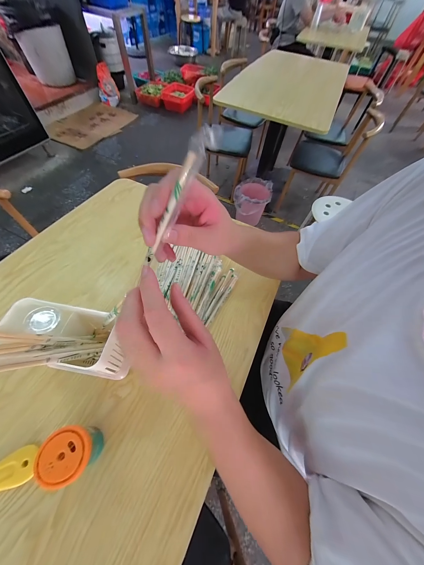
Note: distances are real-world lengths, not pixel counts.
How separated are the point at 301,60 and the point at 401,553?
2157 millimetres

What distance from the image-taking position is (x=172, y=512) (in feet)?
0.905

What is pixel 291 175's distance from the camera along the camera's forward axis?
5.470ft

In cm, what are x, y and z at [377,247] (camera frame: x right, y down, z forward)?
(20.4, -4.3, 24.7)

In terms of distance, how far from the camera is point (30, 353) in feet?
0.780

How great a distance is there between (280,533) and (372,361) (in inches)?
7.95

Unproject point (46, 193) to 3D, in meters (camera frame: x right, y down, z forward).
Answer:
(-1.292, -0.698, 1.570)

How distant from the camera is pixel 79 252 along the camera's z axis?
1.584ft

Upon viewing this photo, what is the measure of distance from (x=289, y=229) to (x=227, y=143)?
29.42 inches

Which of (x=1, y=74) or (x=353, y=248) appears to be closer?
(x=353, y=248)

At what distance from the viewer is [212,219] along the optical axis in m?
0.221

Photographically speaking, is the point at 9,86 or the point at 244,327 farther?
the point at 9,86

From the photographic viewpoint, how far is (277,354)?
0.413 meters

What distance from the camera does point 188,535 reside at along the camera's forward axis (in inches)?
10.66

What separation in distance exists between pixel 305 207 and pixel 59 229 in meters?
1.716

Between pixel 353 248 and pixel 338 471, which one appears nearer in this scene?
pixel 338 471

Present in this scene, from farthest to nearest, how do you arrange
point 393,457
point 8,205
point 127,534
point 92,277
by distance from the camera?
point 8,205 > point 92,277 > point 127,534 > point 393,457

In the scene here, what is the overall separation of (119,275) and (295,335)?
1.292ft

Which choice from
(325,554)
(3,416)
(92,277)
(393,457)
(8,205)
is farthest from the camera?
(8,205)

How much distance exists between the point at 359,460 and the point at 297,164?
61.46 inches

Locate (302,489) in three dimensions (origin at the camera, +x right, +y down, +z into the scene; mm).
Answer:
(109, 250, 242)

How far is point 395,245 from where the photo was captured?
0.229 meters

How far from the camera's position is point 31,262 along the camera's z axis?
0.461m
